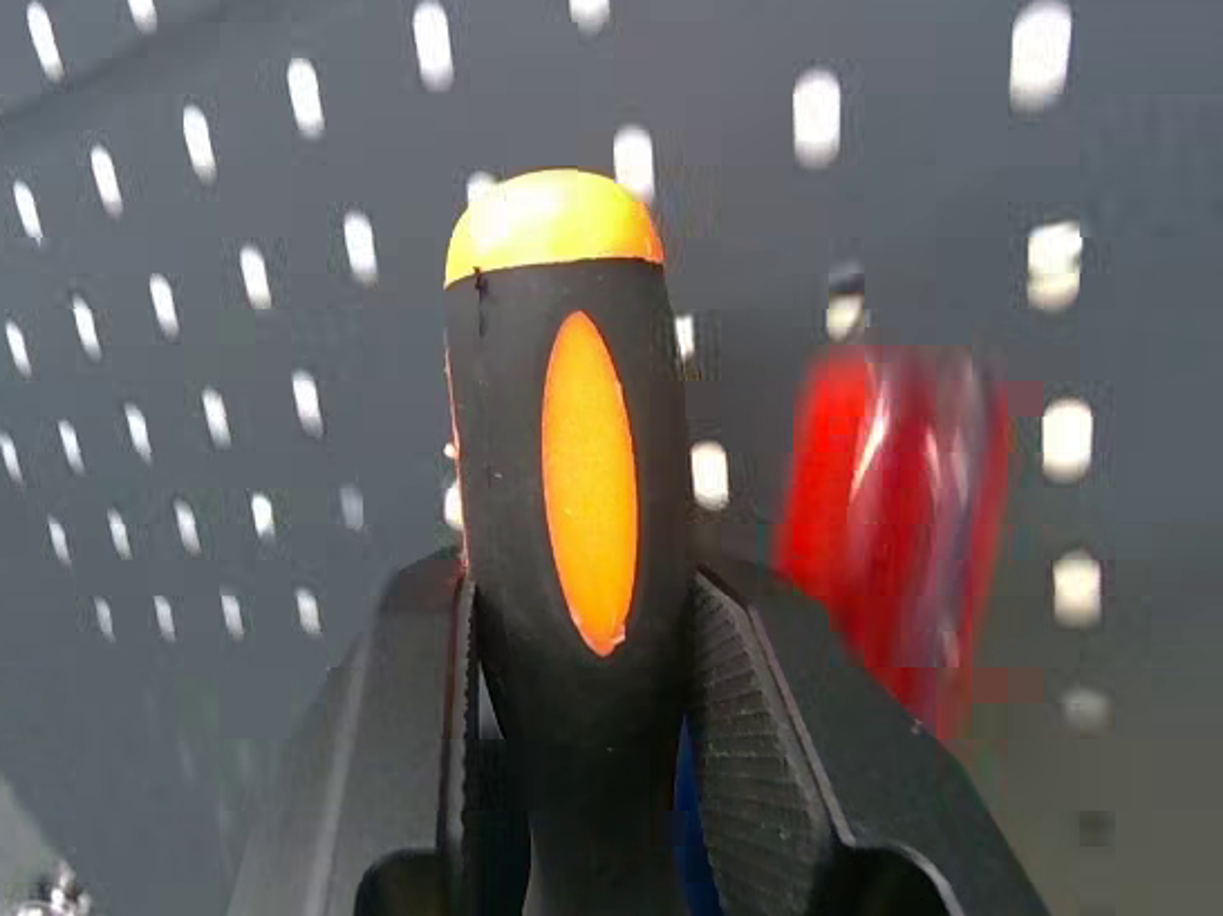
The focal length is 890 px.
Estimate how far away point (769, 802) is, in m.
0.066
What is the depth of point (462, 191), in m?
0.134
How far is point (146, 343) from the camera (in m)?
0.171
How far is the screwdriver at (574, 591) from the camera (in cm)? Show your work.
True size ~ 2.0 cm
Edge pixels: (478, 601), (690, 581)
Size in pixels = sqrt((690 - 478)**2 + (601 - 581)**2) = 213 px
Distance from the camera = focal length * true size / size in pixels = 890 * 2.0 / 213 = 8.4 cm
